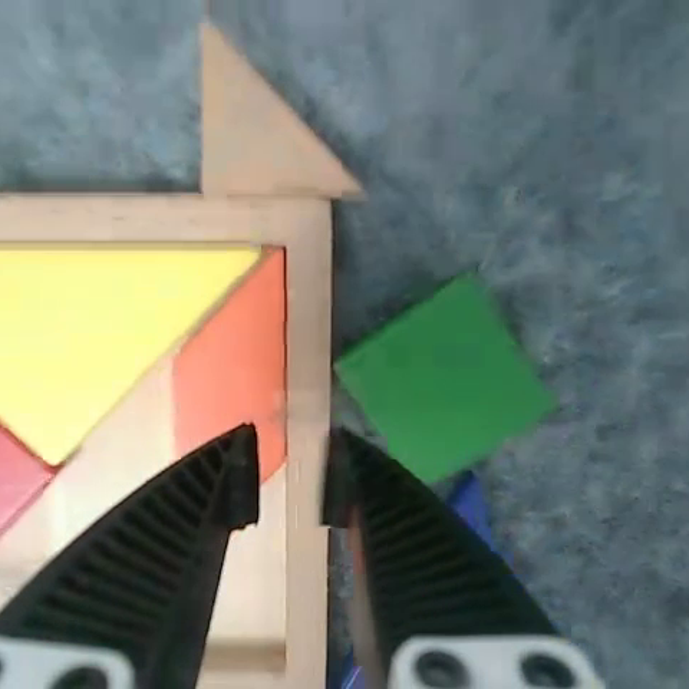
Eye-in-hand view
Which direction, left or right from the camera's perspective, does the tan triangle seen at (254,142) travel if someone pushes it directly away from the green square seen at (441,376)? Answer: Left.
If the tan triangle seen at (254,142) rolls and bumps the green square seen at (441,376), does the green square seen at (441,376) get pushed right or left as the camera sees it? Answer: Right.
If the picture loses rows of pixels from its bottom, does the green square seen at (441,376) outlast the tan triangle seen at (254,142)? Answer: No.
